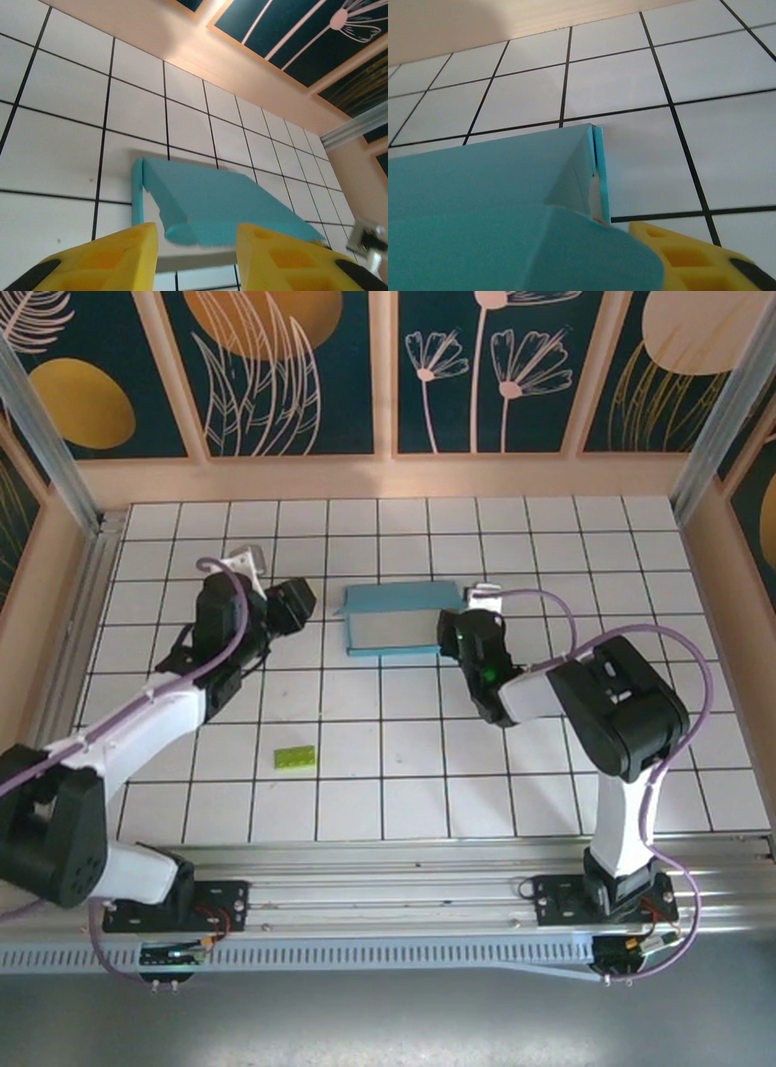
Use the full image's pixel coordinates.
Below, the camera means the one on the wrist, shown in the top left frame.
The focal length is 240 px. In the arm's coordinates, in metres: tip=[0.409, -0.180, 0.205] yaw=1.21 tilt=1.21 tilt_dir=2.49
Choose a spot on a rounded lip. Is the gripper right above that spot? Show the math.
Rounded lip: at (182, 227)
Spot straight below the gripper: (67, 287)
Error right in the image ≈ 0.050 m
Error up in the image ≈ 0.036 m
Image right, in the arm's axes = (cos(yaw), sin(yaw)) = (cos(1.21), sin(1.21)) = (0.353, 0.936)
Image up, in the arm's axes = (-sin(yaw), cos(yaw)) = (-0.936, 0.353)
Move = error right × image right + error up × image up = 0.050 × (0.353, 0.936) + 0.036 × (-0.936, 0.353) = (-0.016, 0.060) m
New position = tip + move = (0.409, -0.180) + (-0.016, 0.060) = (0.393, -0.120) m
Distance to move = √((-0.016)² + 0.060²) = 0.062 m
Lined up (within 0.02 m)? 0.062 ≥ 0.02, so no
